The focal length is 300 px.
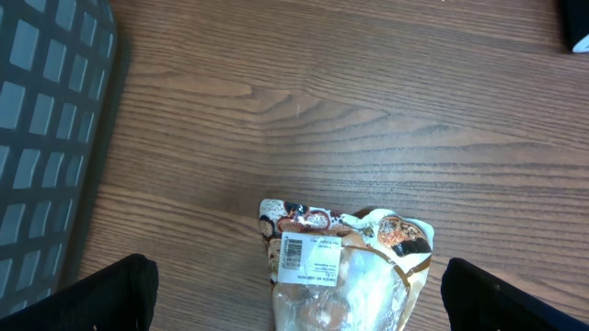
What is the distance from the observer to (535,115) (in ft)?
0.900

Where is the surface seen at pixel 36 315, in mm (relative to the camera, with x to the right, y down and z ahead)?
(-51, 29, 58)

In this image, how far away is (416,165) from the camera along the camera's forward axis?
0.905 feet

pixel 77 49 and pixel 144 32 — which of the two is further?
pixel 144 32

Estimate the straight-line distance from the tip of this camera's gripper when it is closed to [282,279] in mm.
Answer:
157

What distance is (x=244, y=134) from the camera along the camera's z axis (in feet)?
0.935

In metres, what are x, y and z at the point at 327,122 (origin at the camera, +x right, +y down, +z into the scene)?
(0.029, -0.042, 0.282)

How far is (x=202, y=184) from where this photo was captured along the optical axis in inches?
11.15

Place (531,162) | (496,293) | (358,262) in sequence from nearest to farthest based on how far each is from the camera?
1. (496,293)
2. (358,262)
3. (531,162)

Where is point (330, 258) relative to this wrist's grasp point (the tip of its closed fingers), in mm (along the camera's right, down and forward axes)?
(28, 41, 147)

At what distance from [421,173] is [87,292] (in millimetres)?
264

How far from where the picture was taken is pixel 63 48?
0.198 meters

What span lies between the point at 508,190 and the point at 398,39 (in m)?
0.174

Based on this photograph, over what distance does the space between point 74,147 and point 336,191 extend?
21.7 cm

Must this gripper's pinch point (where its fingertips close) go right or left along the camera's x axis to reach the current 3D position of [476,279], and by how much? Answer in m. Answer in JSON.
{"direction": "right", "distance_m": 0.049}

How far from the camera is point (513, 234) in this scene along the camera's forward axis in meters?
0.267

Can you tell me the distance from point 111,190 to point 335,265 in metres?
0.222

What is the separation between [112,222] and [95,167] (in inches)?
2.18

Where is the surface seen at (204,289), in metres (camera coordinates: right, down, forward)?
(-0.086, 0.114, 0.276)

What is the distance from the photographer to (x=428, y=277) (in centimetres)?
26.8

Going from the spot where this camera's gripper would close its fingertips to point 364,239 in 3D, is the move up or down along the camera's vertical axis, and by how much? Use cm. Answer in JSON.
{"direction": "down", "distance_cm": 2.7}

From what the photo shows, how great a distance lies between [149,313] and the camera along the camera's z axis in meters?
0.094

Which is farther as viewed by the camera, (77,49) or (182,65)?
(182,65)

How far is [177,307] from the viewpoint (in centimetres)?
27.6

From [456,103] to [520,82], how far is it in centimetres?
6.4

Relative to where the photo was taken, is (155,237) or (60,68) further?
(155,237)

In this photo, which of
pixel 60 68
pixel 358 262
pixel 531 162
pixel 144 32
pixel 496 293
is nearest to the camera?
pixel 496 293
